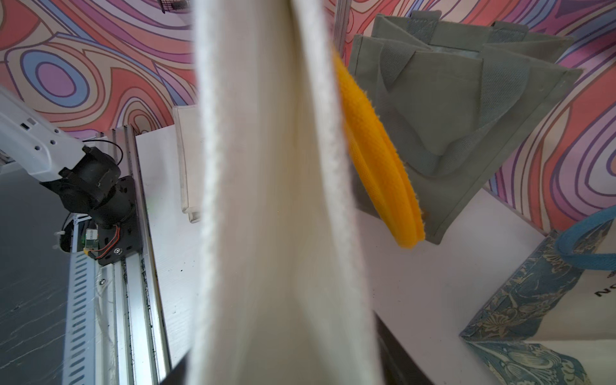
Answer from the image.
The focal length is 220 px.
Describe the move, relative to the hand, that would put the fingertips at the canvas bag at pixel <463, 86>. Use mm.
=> To get to the canvas bag at pixel <463, 86>: 207 mm to the right, 78 mm up and 239 mm forward.
